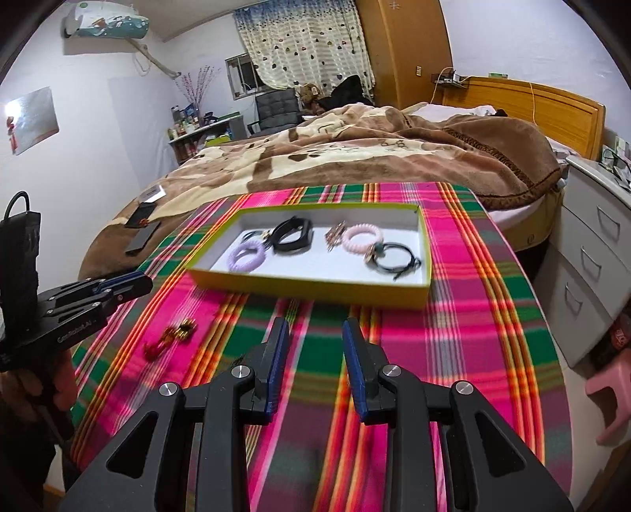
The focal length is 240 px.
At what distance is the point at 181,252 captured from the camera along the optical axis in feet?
1.236

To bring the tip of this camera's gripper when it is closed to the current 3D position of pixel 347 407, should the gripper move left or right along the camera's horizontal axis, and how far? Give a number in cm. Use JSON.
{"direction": "right", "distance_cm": 2.4}

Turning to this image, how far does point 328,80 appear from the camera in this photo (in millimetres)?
2064

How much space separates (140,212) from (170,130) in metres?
1.945

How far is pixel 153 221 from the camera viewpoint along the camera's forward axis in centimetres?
70.3

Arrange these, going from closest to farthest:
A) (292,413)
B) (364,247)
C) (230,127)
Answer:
(292,413)
(364,247)
(230,127)

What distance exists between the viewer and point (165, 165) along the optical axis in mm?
1967

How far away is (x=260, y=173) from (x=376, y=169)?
41.1cm

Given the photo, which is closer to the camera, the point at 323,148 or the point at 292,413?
the point at 292,413

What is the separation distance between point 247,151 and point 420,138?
85.1 centimetres

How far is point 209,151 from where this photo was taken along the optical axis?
1.375 m

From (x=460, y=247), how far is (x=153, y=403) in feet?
1.054

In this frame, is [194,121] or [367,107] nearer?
[367,107]

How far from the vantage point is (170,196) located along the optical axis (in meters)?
0.806

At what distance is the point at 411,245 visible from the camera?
0.931 feet

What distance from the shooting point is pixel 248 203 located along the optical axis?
1.576 ft

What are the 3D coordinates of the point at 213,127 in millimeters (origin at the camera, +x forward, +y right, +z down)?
(2086, -1046, -1431)

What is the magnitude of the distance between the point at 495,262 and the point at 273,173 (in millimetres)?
742

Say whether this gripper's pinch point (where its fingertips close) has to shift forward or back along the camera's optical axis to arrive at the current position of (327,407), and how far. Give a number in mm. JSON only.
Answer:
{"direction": "forward", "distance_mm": 30}

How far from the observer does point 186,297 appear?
283 millimetres

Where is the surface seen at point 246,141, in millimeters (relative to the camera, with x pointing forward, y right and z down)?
(1500, -469, -857)

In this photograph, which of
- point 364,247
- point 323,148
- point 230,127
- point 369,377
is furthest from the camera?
point 230,127

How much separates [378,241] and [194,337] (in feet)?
0.791

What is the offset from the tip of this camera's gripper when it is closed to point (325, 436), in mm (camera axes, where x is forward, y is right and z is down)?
(11, 7, 86)

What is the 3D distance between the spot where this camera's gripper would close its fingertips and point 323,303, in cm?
11.1

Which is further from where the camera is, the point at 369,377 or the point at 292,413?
the point at 292,413

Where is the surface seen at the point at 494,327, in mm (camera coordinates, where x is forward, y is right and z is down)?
(173, 167, 58)
